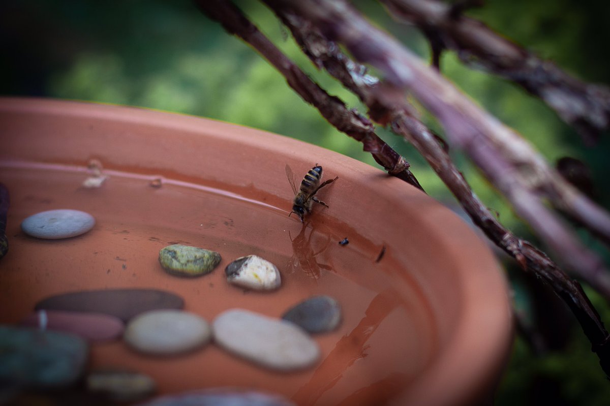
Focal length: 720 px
**Of the two, the beige oval pebble at (265, 341) and the green speckled pebble at (188, 260), which is closest to the camera?**
The beige oval pebble

**What distance separates the pink flat stone at (77, 323) from the camera?**
13.2cm

**In three-dimensional space, how far apart are the beige oval pebble at (265, 341) and the dark red stone at (113, 302)?**
3.1cm

**When you look at this photo, can you tell me which of the two, the dark red stone at (113, 302) or the smooth river stone at (220, 399), is positioned farther away from the camera that took it?**
The dark red stone

